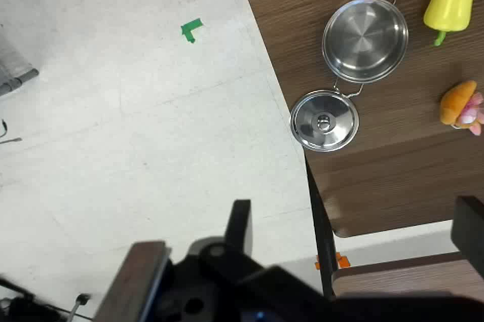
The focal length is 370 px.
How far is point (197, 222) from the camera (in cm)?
172.4
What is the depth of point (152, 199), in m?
1.665
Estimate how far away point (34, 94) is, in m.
1.410
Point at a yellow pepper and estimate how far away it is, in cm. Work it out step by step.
Location: (447, 14)
Endpoints: (426, 12), (469, 19)
Size in the image = sqrt((469 - 426)^2 + (19 - 12)^2) = 44 px
Physical size ≈ 5.0 cm
Distance from the camera = focal length * physical size / size in the image = 370 * 5.0 / 44 = 42.0 cm
